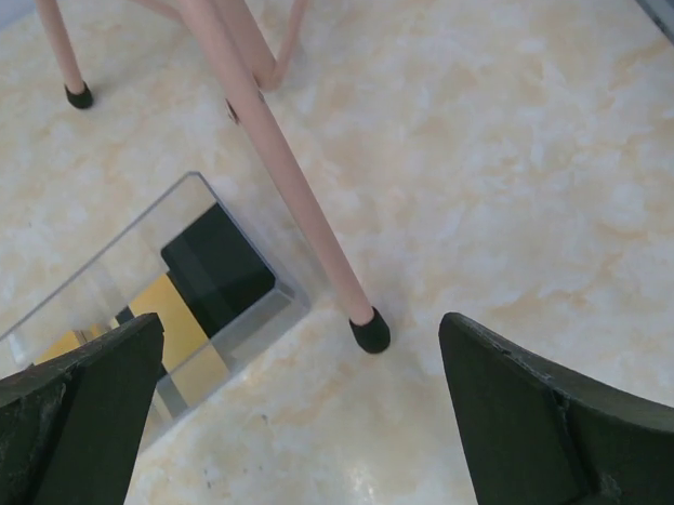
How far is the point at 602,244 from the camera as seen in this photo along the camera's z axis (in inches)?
10.59

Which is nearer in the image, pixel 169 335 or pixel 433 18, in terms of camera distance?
pixel 169 335

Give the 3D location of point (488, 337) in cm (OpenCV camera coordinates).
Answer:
(3.8, 2.2, 12.0)

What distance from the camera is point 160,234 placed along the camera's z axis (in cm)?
29.9

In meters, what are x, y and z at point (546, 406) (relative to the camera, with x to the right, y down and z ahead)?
(0.037, 0.028, 0.085)

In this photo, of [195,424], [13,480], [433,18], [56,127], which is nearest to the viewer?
[13,480]

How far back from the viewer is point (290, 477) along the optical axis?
0.27 metres

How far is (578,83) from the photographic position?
0.30 m

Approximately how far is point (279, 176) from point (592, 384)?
0.14m

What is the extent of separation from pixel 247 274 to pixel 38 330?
0.14m

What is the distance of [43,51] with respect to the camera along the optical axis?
43.8 cm

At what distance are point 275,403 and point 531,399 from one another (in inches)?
8.51

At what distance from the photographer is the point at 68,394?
0.09m

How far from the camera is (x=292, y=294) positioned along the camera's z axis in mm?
266

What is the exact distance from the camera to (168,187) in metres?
0.35

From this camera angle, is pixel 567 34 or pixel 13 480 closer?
pixel 13 480

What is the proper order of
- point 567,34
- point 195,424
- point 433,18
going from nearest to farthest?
point 195,424 → point 567,34 → point 433,18

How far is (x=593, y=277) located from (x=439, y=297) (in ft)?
0.27

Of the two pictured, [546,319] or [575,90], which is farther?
[575,90]

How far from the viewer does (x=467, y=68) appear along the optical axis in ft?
1.06

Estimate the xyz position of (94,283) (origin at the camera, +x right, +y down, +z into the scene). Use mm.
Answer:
(-157, 20, 294)

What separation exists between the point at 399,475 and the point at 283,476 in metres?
0.07

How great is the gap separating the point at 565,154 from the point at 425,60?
116mm
